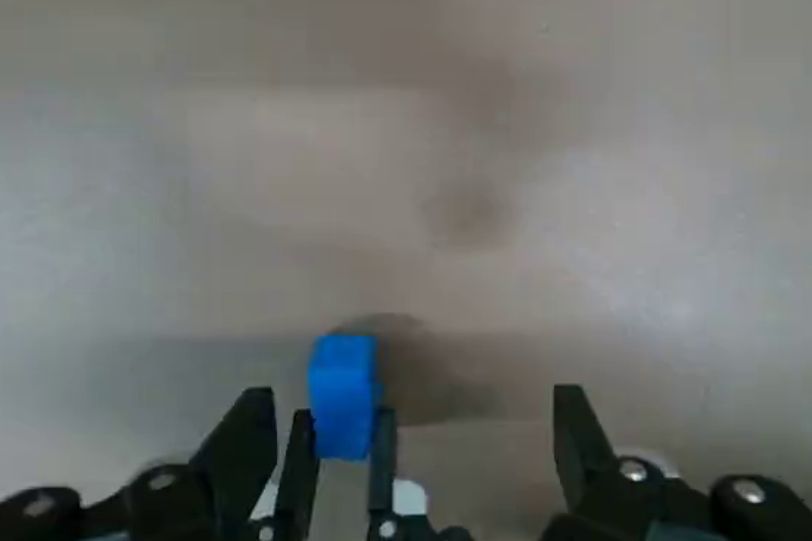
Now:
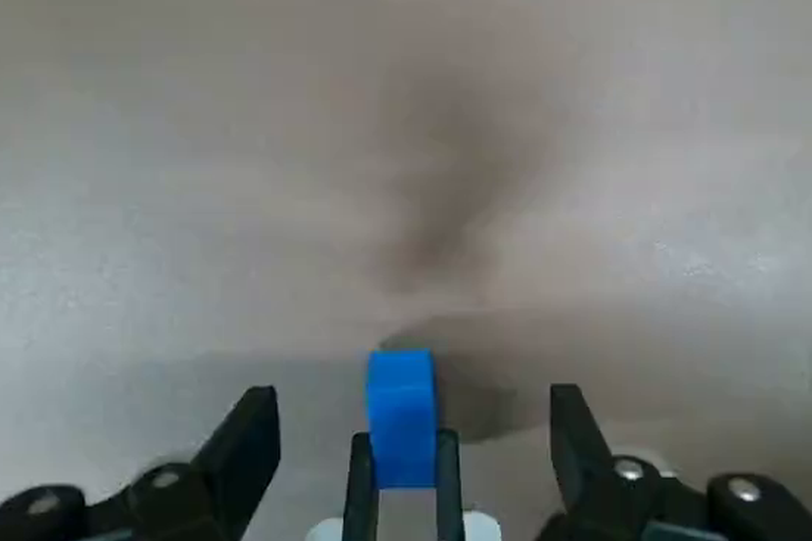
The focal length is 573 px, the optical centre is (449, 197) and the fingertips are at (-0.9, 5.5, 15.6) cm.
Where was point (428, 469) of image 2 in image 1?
[363, 443]
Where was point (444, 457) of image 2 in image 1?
[382, 433]
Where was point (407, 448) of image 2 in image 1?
[347, 425]
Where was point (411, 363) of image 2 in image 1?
[354, 348]
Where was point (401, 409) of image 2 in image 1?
[344, 389]
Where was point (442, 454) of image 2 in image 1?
[381, 431]
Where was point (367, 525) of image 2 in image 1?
[305, 494]
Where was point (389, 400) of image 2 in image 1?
[333, 381]
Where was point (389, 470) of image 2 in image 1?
[328, 444]
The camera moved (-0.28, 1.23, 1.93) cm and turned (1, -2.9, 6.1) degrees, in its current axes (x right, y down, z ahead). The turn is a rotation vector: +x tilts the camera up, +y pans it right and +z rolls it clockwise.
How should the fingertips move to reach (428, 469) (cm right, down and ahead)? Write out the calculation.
In image 1: (363, 443)
Lens distortion: small
Without the rotation = (363, 443) rotated by (-1, 2.9, -6.1) degrees = (419, 460)
Shift in x = 419 - 428 = -9 px, too small to triangulate
Depth by eye ≈ 15.5 cm
Right of the camera = (x - centre x) · depth / focal length = (428 - 449) · 15.5 / 573 = -0.6 cm
Down from the camera = (y - centre y) · depth / focal length = (469 - 197) · 15.5 / 573 = 7.4 cm
From the fingertips = (right, down, depth) - fingertips = (-0.6, 7.4, 15.5) - (-0.9, 5.5, 15.6) = (0.3, 1.9, -0.1) cm
Is that point where the fingertips would close? no
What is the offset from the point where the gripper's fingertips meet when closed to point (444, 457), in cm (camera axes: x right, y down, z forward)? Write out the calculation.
In image 1: (382, 433)
Lens distortion: small
Without the rotation = (382, 433) rotated by (-1, 2.9, -6.1) degrees = (437, 448)
Shift in y = 448 - 457 = -9 px, too small to triangulate
Depth by eye ≈ 15.6 cm
Right of the camera = (x - centre x) · depth / focal length = (444 - 449) · 15.6 / 573 = -0.1 cm
Down from the camera = (y - centre y) · depth / focal length = (457 - 197) · 15.6 / 573 = 7.1 cm
From the fingertips = (right, down, depth) - fingertips = (-0.1, 7.1, 15.6) - (-0.9, 5.5, 15.6) = (0.8, 1.6, 0.0) cm
Is that point where the fingertips would close? maybe
